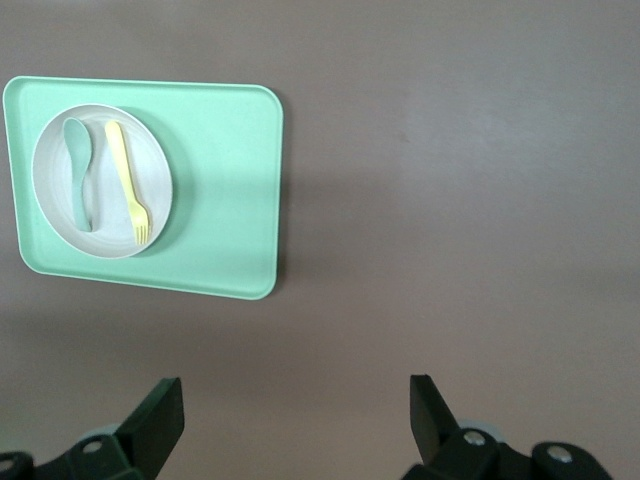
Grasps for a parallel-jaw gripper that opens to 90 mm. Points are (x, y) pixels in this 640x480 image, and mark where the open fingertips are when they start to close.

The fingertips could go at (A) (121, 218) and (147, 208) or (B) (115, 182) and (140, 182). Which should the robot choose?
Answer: B

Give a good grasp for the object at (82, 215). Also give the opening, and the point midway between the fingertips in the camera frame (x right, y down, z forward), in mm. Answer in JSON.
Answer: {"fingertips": [[68, 180], [110, 189]], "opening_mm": 64, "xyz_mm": [-312, -76, 515]}

